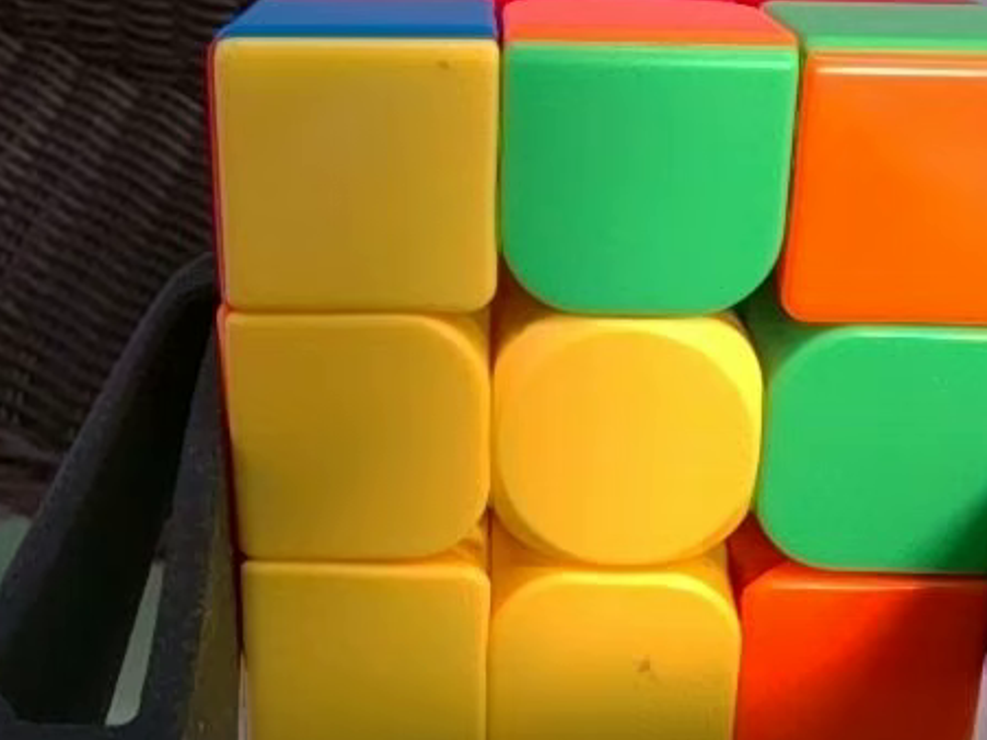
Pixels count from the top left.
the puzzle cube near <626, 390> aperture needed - 2.0 cm
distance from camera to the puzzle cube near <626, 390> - 10.6 cm
